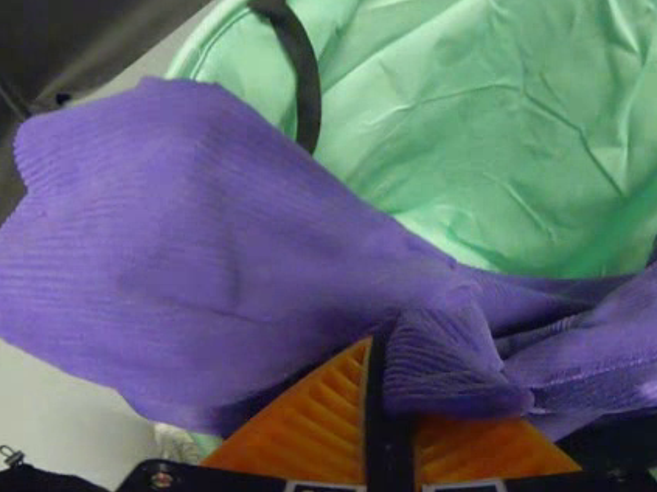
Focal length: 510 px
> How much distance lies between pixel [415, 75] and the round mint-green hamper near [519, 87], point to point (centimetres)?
7.9 cm
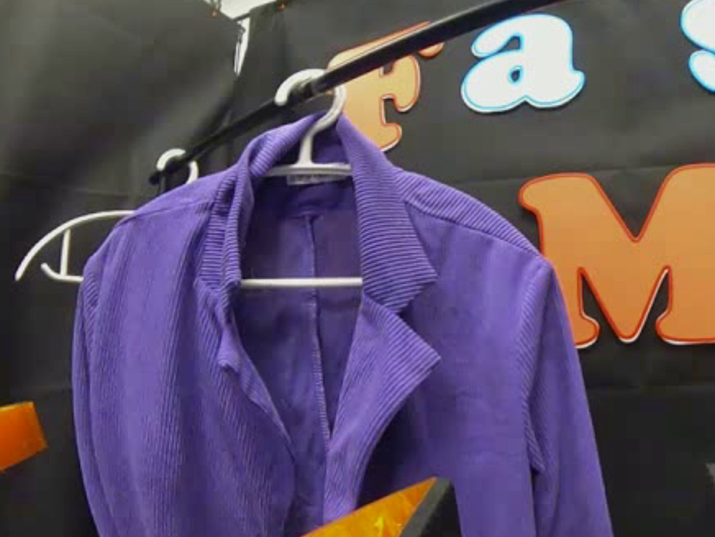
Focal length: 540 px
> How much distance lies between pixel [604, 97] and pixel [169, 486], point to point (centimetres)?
92.3 cm
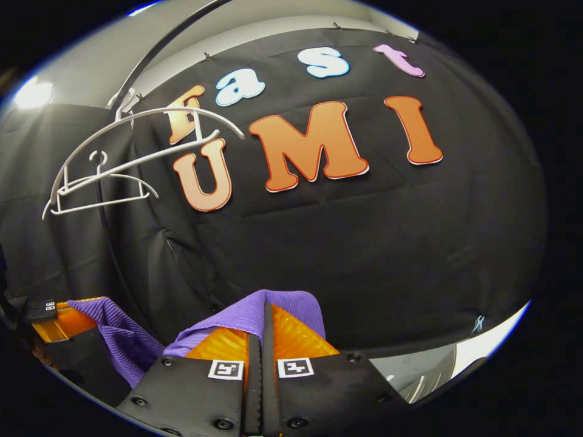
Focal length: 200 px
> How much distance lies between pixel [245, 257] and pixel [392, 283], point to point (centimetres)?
65.7 cm
